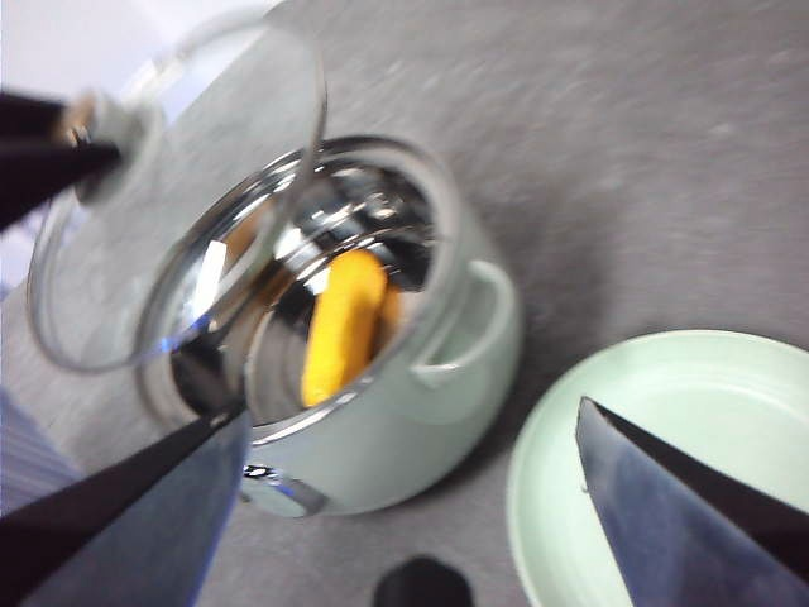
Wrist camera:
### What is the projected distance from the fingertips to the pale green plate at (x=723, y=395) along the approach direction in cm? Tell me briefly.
Around 17.1 cm forward.

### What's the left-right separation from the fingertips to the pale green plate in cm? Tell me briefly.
About 17.8 cm to the right, I think.

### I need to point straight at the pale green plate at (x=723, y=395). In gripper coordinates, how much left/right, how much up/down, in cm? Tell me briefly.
Move 17.8 cm to the right and 9.6 cm down.

